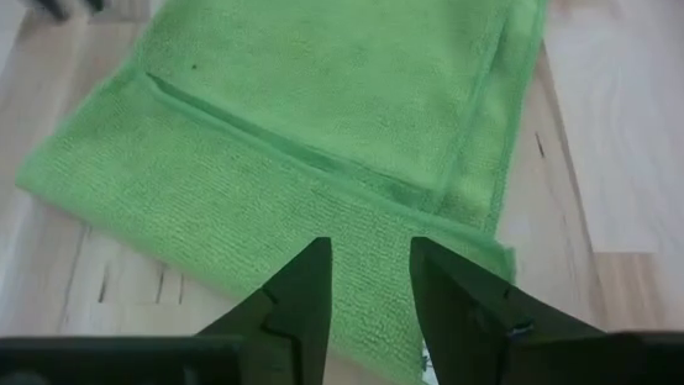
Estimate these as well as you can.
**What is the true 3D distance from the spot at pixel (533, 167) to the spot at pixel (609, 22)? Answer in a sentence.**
Going straight from the spot at pixel (533, 167) to the spot at pixel (609, 22) covers 3.9 in.

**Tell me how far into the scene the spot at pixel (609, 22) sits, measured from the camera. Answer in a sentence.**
Looking through the camera, the spot at pixel (609, 22) is about 8.4 in away.

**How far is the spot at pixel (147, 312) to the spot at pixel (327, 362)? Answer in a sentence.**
The 3D distance between the spot at pixel (147, 312) and the spot at pixel (327, 362) comes to 3.2 in.

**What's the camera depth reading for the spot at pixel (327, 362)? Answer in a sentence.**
The spot at pixel (327, 362) has a depth from the camera of 6.3 in.

